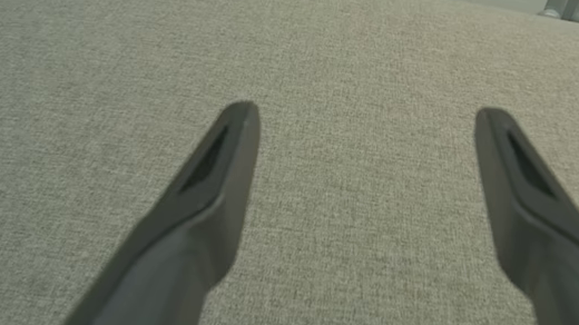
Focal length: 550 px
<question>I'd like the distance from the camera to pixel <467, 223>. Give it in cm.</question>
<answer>23.3 cm</answer>
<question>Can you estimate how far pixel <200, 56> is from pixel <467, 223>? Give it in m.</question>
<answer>0.170 m</answer>
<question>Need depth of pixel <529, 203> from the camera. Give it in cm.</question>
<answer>8.4 cm</answer>
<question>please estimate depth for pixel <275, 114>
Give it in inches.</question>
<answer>10.8 in</answer>
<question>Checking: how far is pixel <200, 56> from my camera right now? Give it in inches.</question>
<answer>12.2 in</answer>
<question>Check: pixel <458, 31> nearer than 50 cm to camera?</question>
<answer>yes</answer>
